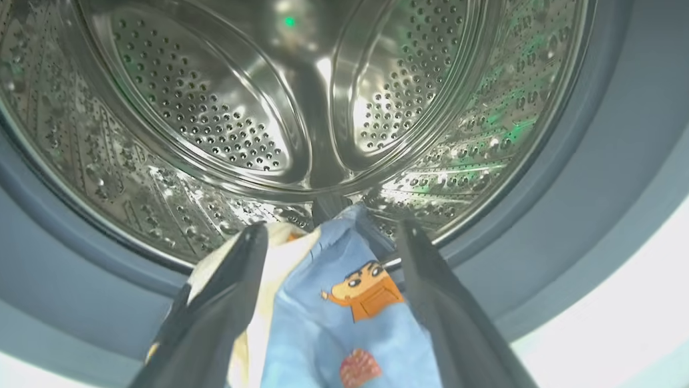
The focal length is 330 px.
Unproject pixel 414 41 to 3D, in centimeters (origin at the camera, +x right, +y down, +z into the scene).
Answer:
(8.2, -18.1, 37.5)

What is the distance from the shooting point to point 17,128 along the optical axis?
0.544 ft

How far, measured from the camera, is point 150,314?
189 mm

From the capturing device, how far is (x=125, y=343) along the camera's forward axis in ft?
0.546

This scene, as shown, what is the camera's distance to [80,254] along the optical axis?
17.9 cm

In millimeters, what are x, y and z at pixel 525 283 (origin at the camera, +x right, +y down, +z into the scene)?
(94, 47, 174)

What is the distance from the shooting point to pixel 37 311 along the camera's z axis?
14.0 cm

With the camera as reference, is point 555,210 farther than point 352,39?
No

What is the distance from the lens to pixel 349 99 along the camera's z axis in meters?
0.400

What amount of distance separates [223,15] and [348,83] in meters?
0.157

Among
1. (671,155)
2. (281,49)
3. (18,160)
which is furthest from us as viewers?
(281,49)

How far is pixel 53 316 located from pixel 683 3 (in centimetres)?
27.5

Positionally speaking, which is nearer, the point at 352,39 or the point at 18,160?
the point at 18,160

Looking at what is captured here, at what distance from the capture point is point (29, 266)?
14.6 cm

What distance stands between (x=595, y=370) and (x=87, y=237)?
0.310 m

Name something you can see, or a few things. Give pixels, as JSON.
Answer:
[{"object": "drum", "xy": [213, 125]}]

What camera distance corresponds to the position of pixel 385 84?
0.399 m
